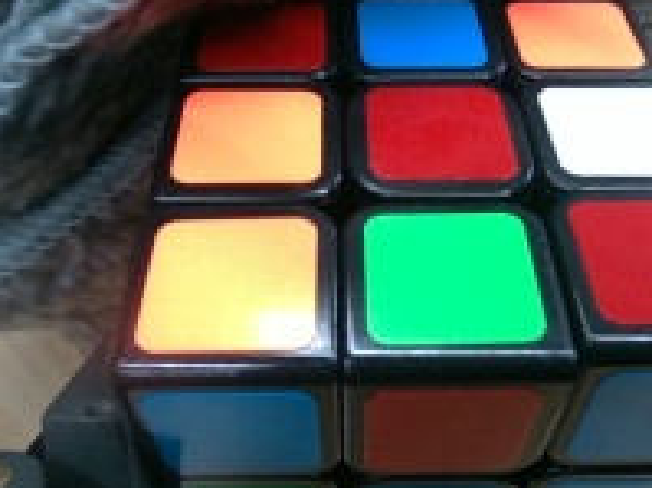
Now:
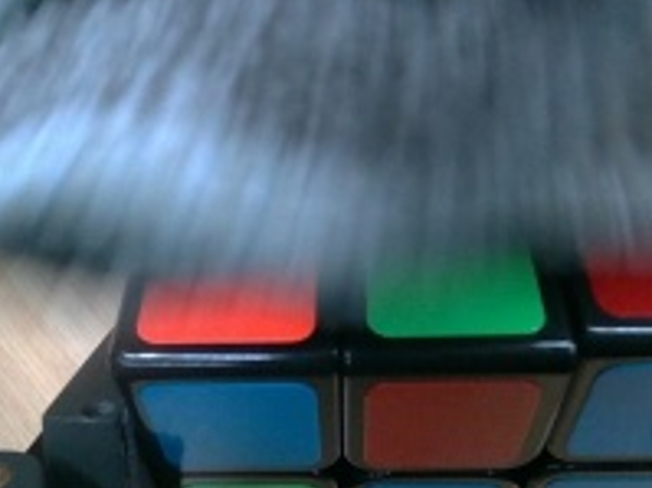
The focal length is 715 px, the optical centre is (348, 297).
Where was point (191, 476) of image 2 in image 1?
on the gripper
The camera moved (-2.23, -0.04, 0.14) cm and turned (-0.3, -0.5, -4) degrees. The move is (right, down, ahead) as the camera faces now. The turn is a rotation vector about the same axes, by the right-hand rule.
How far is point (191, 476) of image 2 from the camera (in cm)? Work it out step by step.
In image 1: it moves with the camera, so can't triangulate
Depth ≈ 7.6 cm
